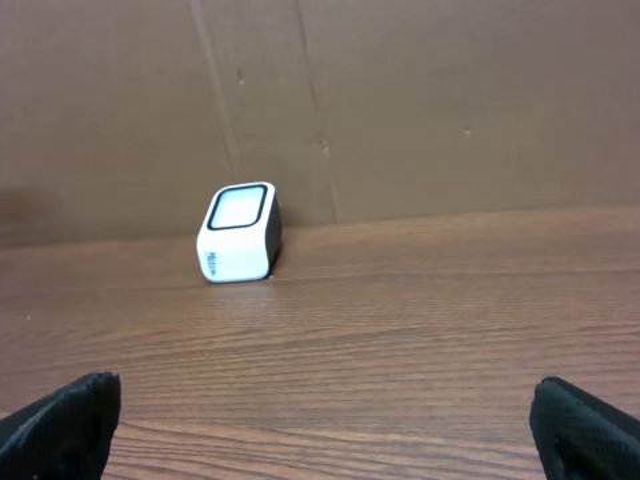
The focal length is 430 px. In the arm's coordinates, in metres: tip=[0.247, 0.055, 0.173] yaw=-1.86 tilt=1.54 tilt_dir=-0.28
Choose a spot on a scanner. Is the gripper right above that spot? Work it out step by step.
Scanner: pixel (238, 234)
Going straight down, the gripper lands: below the picture
Gap right in the picture ≈ -0.134 m
Gap up in the picture ≈ 0.397 m
Picture right, in the arm's axes = (cos(yaw), sin(yaw)) = (cos(-1.86), sin(-1.86)) = (-0.285, -0.958)
Picture up, in the arm's axes = (-sin(yaw), cos(yaw)) = (0.958, -0.285)
Move = gap right × picture right + gap up × picture up = -0.134 × (-0.285, -0.958) + 0.397 × (0.958, -0.285) = (0.419, 0.015) m
New position = tip + move = (0.247, 0.055) + (0.419, 0.015) = (0.666, 0.070) m
Length of the move = √(0.419² + 0.015²) = 0.419 m
Lined up (within 0.02 m)? 0.419 ≥ 0.02, so no
